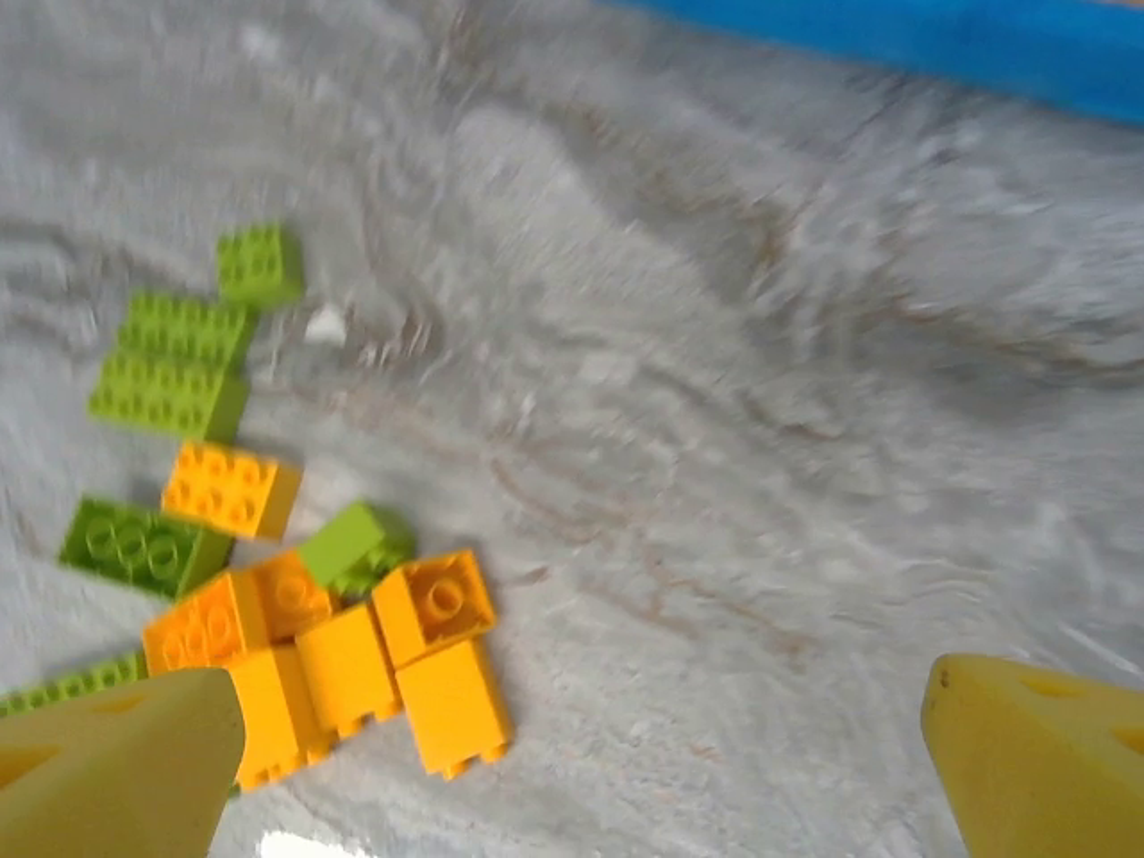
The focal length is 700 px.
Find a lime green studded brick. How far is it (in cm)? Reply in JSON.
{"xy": [260, 258], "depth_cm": 31.2}
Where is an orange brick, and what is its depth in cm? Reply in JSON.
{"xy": [240, 492], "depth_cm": 28.6}
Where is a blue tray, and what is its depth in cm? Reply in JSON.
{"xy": [1069, 54], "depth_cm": 24.1}
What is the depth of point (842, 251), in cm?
28.5
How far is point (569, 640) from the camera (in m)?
0.266
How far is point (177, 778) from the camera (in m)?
0.081
